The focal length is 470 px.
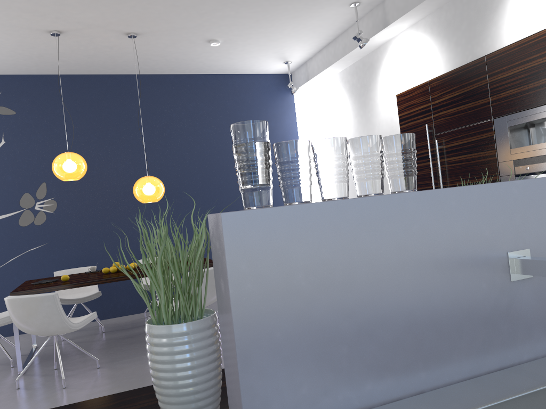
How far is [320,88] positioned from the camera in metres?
7.63

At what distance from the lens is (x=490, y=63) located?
4358 mm

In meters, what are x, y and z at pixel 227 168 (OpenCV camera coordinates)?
(-0.71, -0.57, 7.41)

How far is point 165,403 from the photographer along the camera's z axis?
91cm

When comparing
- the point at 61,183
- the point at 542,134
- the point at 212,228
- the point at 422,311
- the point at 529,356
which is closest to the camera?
the point at 212,228

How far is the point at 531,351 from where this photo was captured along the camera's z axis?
1.03 m

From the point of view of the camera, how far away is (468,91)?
182 inches

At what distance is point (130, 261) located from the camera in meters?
6.84

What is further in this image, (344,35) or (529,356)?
(344,35)

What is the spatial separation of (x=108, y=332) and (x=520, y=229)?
18.6ft

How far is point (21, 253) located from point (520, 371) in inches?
262

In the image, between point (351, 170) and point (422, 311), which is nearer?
point (422, 311)

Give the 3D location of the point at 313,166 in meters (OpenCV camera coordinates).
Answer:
(0.70, -0.65, 8.13)

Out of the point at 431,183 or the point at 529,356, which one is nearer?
the point at 529,356

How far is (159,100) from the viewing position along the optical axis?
7.09 m

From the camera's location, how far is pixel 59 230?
6528mm

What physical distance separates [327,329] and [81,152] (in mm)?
6528

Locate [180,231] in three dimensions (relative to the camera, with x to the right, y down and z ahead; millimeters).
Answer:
(-1391, 413, 7107)

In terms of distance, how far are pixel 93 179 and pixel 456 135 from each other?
15.8 feet

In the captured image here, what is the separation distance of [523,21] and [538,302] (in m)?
3.84

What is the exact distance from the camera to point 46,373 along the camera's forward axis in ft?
14.5

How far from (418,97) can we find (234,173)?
125 inches

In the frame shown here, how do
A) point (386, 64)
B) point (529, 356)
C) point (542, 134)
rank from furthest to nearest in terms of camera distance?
point (386, 64)
point (542, 134)
point (529, 356)
